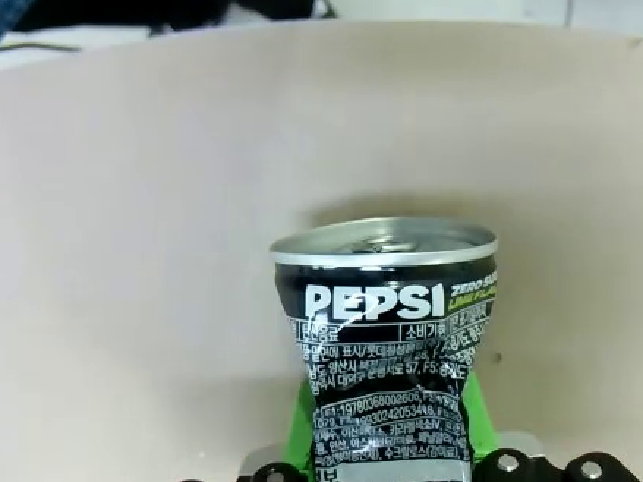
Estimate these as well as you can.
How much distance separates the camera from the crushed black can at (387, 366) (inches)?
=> Roughly 4.2 in
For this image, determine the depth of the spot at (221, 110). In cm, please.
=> Roughly 14.4 cm
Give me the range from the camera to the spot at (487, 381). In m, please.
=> Roughly 0.149 m
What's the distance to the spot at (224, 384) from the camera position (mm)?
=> Roughly 159 mm
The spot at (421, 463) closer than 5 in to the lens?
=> Yes
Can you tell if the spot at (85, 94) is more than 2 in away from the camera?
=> Yes
